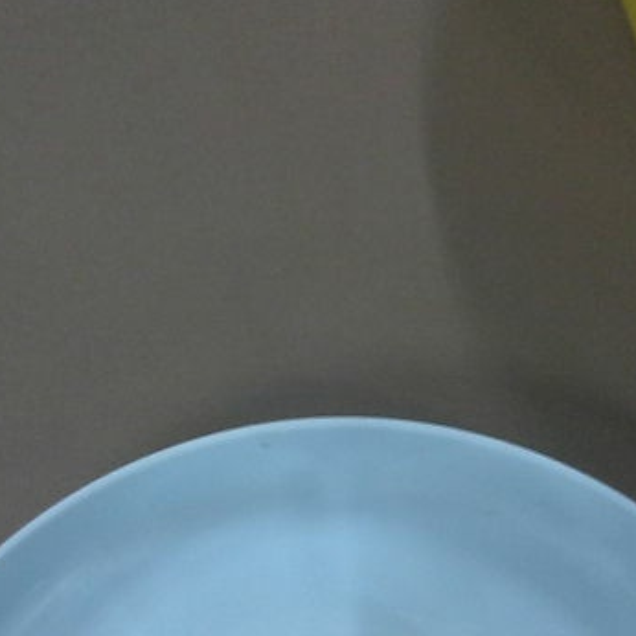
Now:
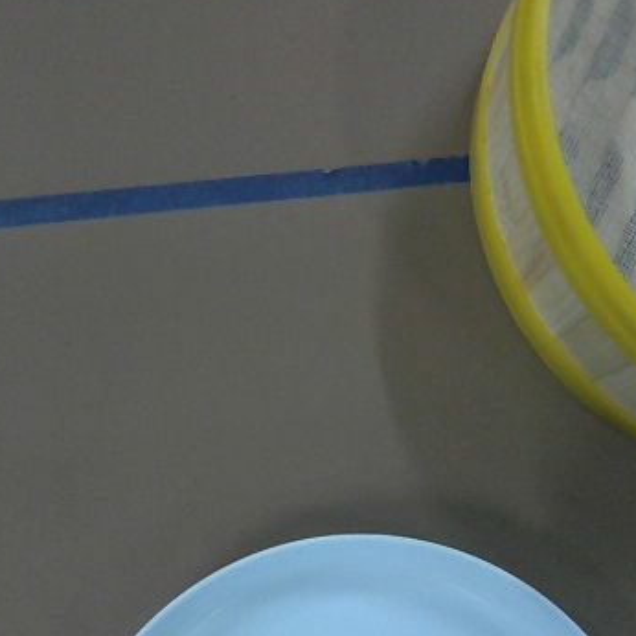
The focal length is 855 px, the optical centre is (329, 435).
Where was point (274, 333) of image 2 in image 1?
[254, 87]
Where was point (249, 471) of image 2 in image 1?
[198, 311]
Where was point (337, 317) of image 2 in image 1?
[359, 65]
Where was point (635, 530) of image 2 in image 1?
out of view
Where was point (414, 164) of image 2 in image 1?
out of view
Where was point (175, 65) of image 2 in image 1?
out of view
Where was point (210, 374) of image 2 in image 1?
[144, 148]
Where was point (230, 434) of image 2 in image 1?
[171, 249]
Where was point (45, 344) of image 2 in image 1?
out of view
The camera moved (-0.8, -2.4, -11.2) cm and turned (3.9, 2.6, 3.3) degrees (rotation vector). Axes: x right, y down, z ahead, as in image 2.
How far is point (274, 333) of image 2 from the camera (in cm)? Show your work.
Match in image 1: (254, 87)
Lens distortion: small
Corrected for the turn = (254, 87) rotated by (-3.9, -2.6, -3.3) degrees = (199, 157)
Disparity in y = 157 − 333 = -176 px
Pixels from centre = 157 − 435 = -278 px
Depth = (focal length × move down − pixels from centre × move ahead) ÷ disparity = (855 × (-2.4) − (-278) × (-11.2)) ÷ (-176) = (-2052 − 3113.6) ÷ (-176) = -5165.6 ÷ (-176) = 29.4 cm
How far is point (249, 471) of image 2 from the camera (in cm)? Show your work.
Match in image 1: (198, 311)
Lens distortion: small
Corrected for the turn = (198, 311) rotated by (-3.9, -2.6, -3.3) degrees = (154, 378)
Disparity in x = 154 − 249 = -95 px
Pixels from centre = 154 − 329 = -175 px
Depth = (focal length × move right − pixels from centre × move ahead) ÷ disparity = (855 × (-0.8) − (-175) × (-11.2)) ÷ (-95) = (-684 − 1960) ÷ (-95) = -2644 ÷ (-95) = 27.8 cm
